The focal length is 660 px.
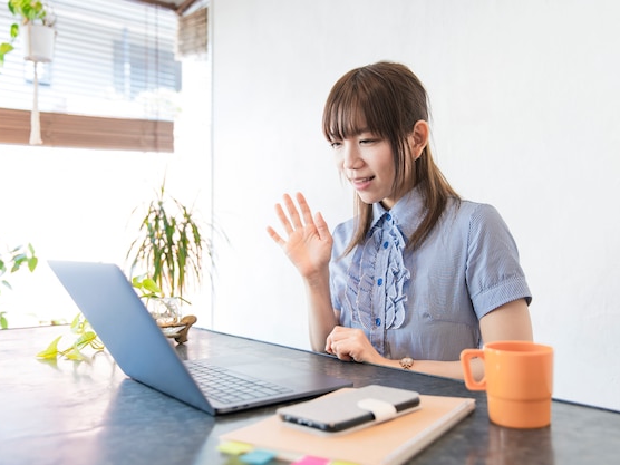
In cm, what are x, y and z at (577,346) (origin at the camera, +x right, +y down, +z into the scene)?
(92, 39, 224)

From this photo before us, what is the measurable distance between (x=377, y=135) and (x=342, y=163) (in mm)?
112

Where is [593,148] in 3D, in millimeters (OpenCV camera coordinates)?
(940, -277, 2163)

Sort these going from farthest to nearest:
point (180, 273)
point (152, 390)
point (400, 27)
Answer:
point (180, 273)
point (400, 27)
point (152, 390)

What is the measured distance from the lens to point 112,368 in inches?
48.0

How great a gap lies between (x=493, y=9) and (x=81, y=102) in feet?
8.02

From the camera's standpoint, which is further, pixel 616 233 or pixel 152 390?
pixel 616 233

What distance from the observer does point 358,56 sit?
3079 mm

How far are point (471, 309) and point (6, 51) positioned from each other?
3029 millimetres

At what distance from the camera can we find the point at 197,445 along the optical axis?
0.74 meters

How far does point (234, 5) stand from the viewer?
3903mm

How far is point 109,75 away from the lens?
392cm

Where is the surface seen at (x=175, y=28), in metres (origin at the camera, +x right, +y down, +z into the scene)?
(-0.87, -1.33, 4.29)

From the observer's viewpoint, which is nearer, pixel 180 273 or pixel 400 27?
pixel 400 27

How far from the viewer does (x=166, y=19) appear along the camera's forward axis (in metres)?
4.25

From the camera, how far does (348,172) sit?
1.55 m

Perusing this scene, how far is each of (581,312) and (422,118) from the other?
1.07 metres

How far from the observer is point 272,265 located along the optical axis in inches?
142

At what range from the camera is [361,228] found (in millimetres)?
1668

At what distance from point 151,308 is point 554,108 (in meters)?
1.56

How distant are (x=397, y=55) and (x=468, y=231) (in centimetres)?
158

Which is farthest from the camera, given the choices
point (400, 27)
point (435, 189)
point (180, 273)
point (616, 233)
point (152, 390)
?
point (180, 273)
